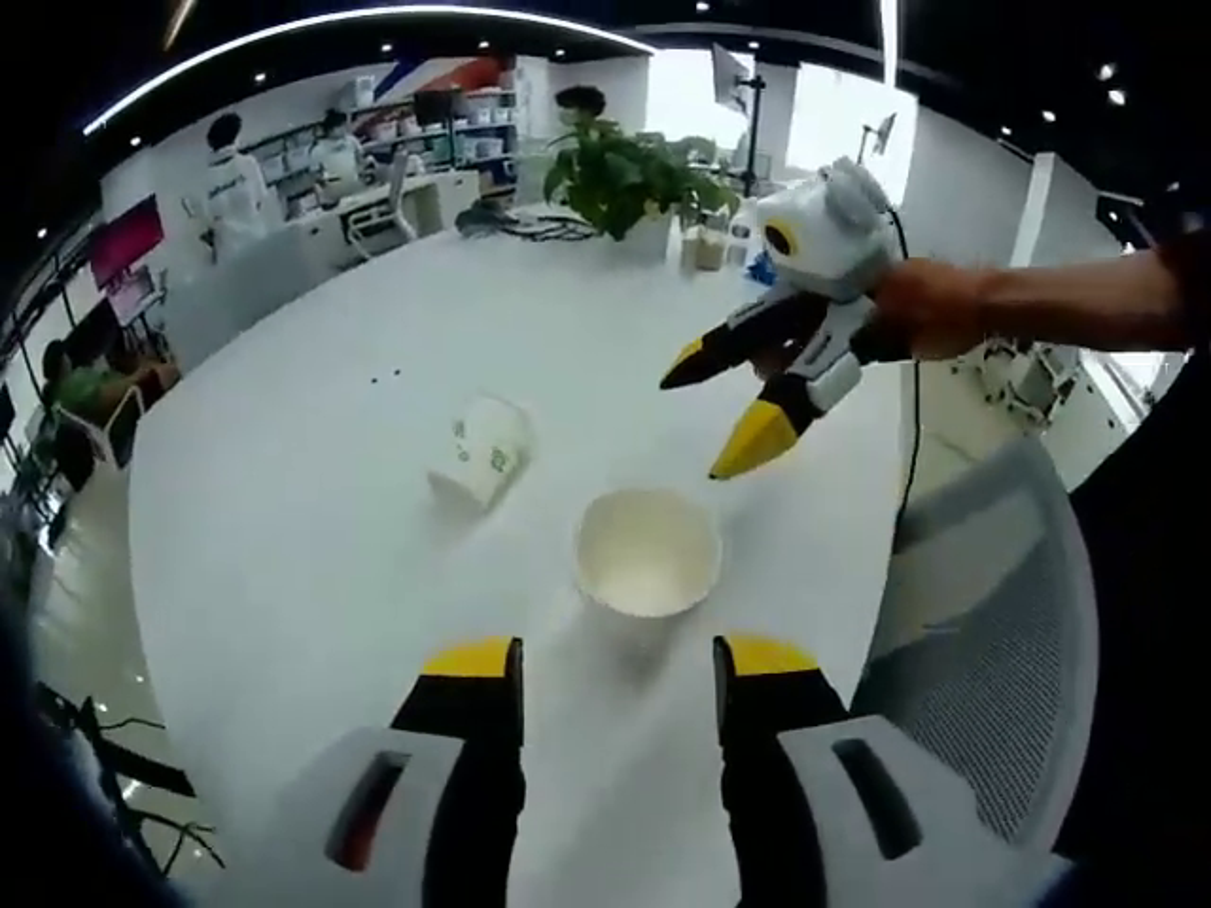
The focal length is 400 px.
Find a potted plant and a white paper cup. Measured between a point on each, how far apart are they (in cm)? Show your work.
Potted plant: at (625, 180), depth ≈ 59.4 cm
White paper cup: at (649, 547), depth ≈ 21.9 cm
Offset across the image ≈ 53.4 cm
Depth offset = 59.4 − 21.9 = 37.5 cm
Total distance = √(offset across the image² + depth offset²) = √(53.4² + 37.5²) = 65.3 cm
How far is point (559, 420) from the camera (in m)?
0.41
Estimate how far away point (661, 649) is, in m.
0.26
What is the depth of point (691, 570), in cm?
20.3
